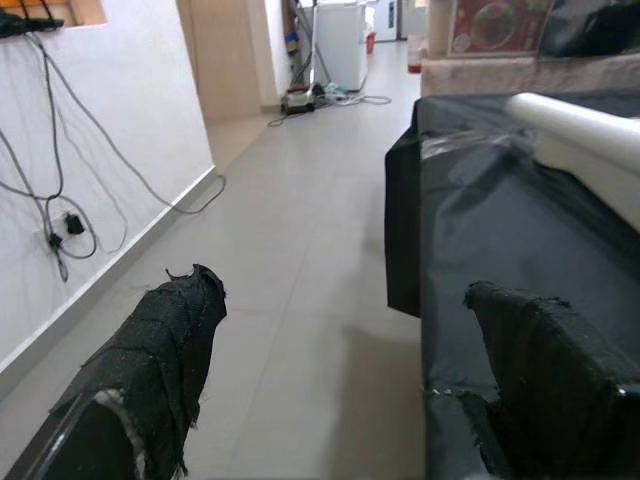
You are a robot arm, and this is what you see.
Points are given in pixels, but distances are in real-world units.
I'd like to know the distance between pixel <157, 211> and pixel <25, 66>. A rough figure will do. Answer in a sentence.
It comes to 74 centimetres.

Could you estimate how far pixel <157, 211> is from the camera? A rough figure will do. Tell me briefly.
About 172 centimetres.

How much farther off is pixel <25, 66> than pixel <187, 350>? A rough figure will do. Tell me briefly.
99 centimetres more distance.

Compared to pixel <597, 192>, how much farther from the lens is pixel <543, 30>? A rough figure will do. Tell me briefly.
By about 55 centimetres.

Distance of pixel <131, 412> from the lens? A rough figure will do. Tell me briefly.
Roughly 6 centimetres.

